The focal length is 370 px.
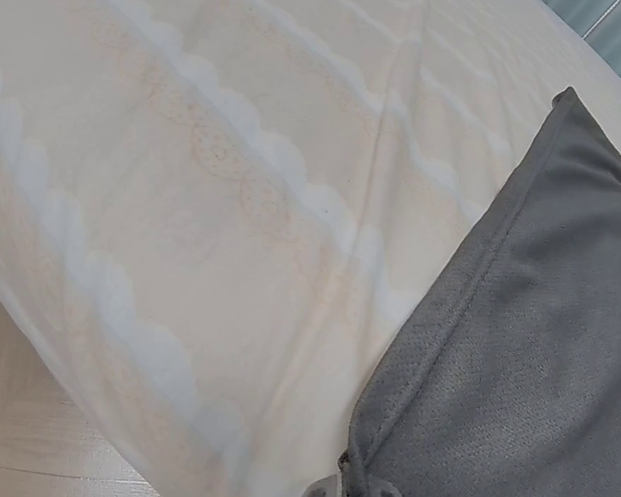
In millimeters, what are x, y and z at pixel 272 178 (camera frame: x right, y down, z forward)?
(-14, -26, 134)

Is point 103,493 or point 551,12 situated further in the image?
point 551,12

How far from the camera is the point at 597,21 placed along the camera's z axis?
1.04 m

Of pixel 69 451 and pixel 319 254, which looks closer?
pixel 319 254

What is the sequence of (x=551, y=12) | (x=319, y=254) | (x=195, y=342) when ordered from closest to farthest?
(x=195, y=342), (x=319, y=254), (x=551, y=12)

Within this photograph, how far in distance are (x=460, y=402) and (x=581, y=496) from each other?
0.248 ft

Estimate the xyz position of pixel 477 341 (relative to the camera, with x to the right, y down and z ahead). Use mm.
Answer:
(62, 34, 124)

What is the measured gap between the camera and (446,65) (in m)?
0.25

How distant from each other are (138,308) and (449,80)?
0.795 feet

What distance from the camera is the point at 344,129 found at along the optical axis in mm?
163

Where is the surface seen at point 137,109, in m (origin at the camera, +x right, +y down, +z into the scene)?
(-0.066, -0.053, 0.131)

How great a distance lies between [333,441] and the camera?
0.10 m

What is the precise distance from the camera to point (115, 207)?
0.11 m

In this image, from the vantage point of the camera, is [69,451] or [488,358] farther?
[69,451]

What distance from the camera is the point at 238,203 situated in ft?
0.41

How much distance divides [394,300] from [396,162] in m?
0.07

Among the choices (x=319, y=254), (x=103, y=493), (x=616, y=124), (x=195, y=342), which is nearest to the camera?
(x=195, y=342)

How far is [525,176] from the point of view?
0.648 ft

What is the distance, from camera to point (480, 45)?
320 millimetres

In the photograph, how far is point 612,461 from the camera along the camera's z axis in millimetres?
115

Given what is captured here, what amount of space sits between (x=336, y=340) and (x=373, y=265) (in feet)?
0.11

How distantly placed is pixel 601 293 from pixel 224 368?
19.9cm

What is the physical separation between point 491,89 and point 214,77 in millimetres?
222
